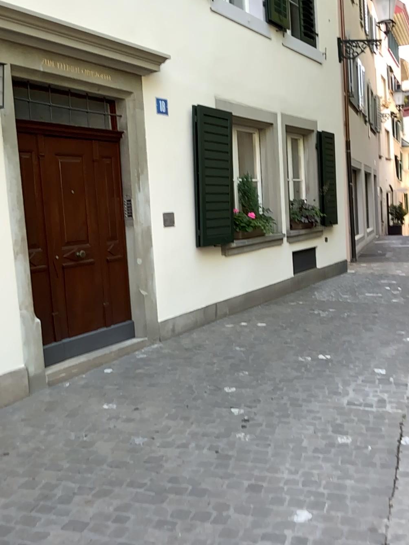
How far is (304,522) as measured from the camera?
9.54ft

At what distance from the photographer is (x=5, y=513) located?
309cm

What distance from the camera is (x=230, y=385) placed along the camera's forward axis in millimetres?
4930

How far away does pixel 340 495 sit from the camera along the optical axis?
3153mm

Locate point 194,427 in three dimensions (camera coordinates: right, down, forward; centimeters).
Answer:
(-6, 98, 411)

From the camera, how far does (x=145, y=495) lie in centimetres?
323

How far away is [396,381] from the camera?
15.9 ft

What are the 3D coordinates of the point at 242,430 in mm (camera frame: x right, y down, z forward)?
(240, 982, 4030)

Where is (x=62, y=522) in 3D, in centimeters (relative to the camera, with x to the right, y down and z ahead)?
(-64, 114, 298)

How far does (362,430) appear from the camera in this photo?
3.95m

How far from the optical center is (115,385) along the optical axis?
500 centimetres

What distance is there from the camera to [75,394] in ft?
15.8
